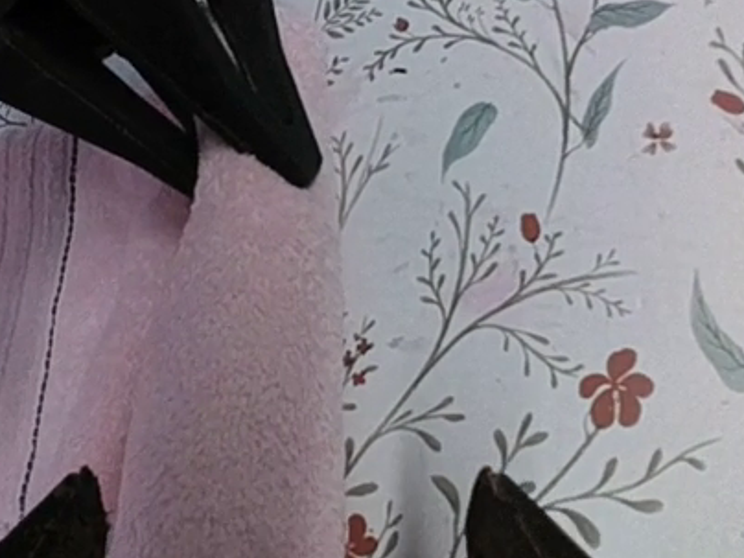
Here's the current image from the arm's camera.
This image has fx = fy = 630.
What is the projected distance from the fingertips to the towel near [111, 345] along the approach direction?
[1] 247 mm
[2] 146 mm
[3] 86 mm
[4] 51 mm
[3]
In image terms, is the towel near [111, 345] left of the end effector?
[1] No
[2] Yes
[2]
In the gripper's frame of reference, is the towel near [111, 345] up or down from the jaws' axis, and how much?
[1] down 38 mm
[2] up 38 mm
[1]
